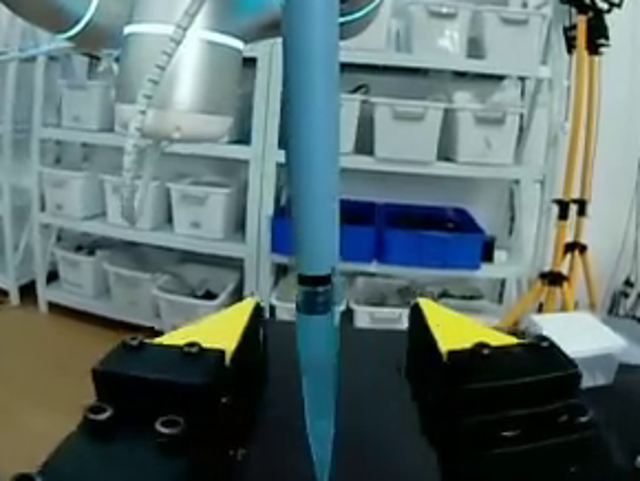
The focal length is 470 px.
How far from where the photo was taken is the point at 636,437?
16.40 inches

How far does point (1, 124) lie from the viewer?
6.338ft

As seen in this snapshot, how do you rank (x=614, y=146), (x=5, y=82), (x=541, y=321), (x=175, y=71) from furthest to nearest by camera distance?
1. (x=614, y=146)
2. (x=5, y=82)
3. (x=541, y=321)
4. (x=175, y=71)

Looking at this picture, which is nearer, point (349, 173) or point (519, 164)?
point (519, 164)

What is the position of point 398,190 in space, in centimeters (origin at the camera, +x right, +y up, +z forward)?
(39.9, 24.9, 234.6)

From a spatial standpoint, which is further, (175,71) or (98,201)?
(98,201)

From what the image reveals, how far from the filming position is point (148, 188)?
1.94 meters

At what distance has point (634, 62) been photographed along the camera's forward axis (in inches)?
80.81

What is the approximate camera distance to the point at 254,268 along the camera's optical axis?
196.6 cm

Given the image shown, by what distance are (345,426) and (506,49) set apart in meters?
1.67

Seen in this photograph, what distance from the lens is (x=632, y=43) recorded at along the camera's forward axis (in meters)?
2.03

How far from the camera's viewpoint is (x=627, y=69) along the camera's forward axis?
206.7 cm

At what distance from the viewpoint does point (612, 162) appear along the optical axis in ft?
7.22

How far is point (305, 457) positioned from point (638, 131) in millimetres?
2604

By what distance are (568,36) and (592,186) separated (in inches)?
37.94

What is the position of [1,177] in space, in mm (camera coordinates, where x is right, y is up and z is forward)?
(-2114, 290, 2550)

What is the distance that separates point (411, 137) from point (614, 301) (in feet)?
5.64

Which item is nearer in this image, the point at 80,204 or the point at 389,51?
the point at 389,51

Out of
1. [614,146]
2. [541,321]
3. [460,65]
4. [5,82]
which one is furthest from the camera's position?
[614,146]

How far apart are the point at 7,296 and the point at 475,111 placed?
2574 millimetres

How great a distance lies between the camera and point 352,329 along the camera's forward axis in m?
0.75

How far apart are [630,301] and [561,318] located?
7.379ft

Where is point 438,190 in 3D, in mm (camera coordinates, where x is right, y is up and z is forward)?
(603, 244, 2326)
